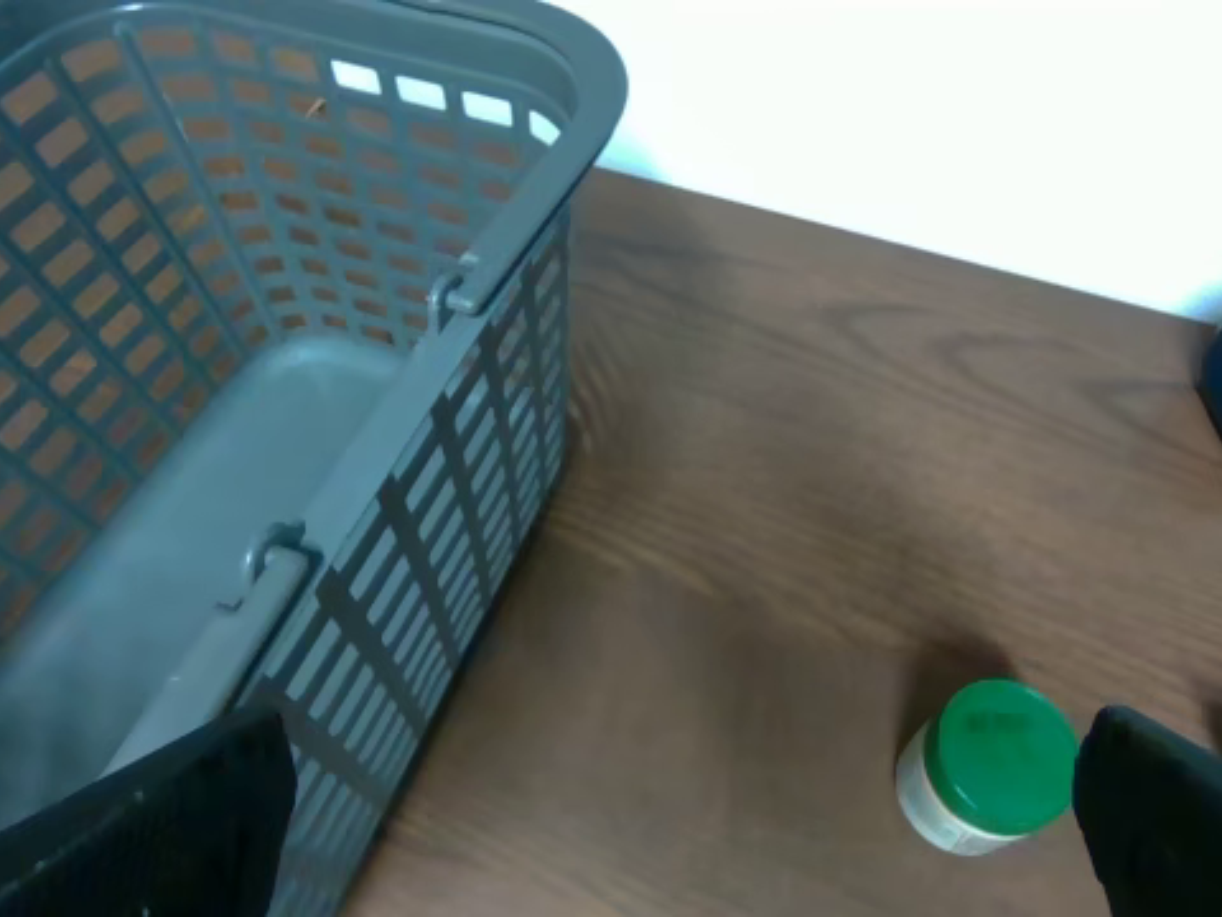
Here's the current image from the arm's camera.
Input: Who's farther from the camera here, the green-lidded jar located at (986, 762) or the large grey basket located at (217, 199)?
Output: The large grey basket.
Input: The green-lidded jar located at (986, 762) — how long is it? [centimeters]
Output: Approximately 9.3 cm.
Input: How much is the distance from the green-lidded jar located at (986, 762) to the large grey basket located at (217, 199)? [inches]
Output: Approximately 19.6 in.
